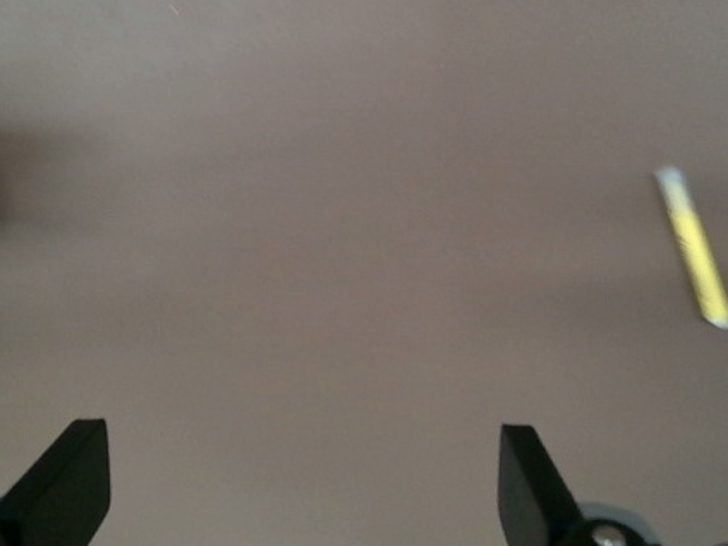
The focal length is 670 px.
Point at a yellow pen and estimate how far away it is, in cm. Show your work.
Position in the image: (687, 229)
Edge pixels: (667, 166), (722, 329)
Size in pixels = √((722 - 667)² + (329 - 166)²) = 172 px
Actual size ≈ 14.3 cm
Distance = focal length × actual size / size in pixels = 670 × 14.3 / 172 = 55.7 cm
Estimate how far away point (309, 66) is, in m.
0.541
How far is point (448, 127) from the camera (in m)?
0.536
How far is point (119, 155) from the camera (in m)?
0.579
